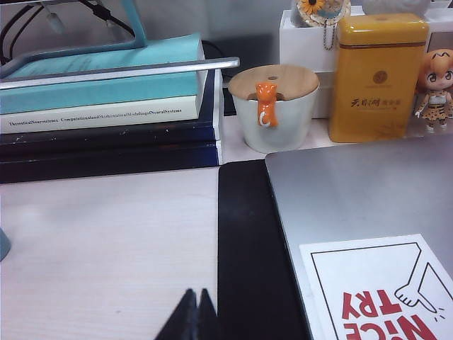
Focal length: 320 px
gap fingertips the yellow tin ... 317 mm
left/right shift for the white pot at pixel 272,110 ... 48 mm right
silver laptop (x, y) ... 354,191
